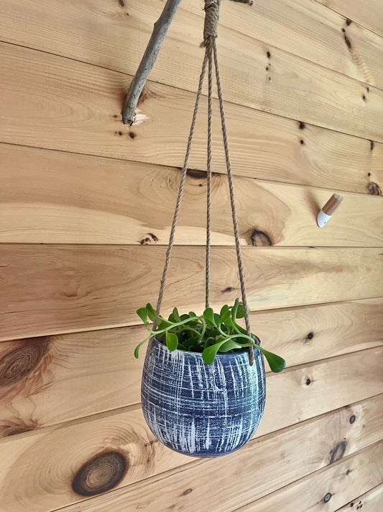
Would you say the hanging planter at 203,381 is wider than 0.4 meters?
no

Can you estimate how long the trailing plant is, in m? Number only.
0.204

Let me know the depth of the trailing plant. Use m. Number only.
0.883

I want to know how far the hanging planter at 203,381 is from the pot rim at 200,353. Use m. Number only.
0.035

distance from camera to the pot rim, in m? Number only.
0.829

